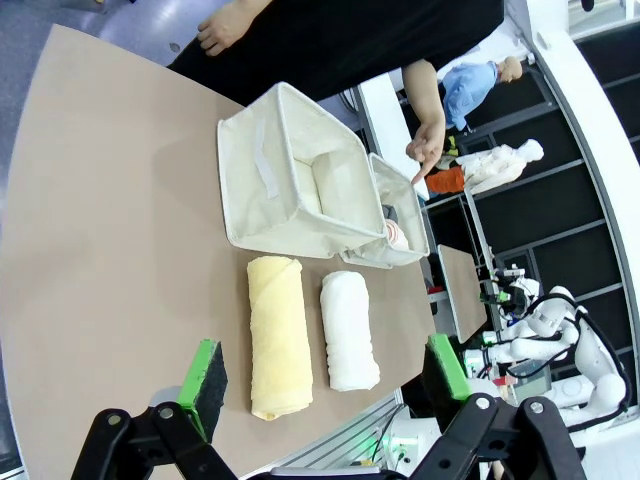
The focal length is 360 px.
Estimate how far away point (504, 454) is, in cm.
8.9
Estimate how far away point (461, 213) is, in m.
4.207
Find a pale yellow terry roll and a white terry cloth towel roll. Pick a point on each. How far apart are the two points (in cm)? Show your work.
Pale yellow terry roll: at (281, 382), depth: about 42.2 cm
White terry cloth towel roll: at (354, 370), depth: about 56.8 cm
Offset in the image plane: about 11.0 cm
Depth offset = 56.8 - 42.2 = 14.6 cm
Distance = sqrt(offset in the image plane^2 + depth offset^2) = sqrt(11.0^2 + 14.6^2) = 18.3 cm
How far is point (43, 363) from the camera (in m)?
0.248
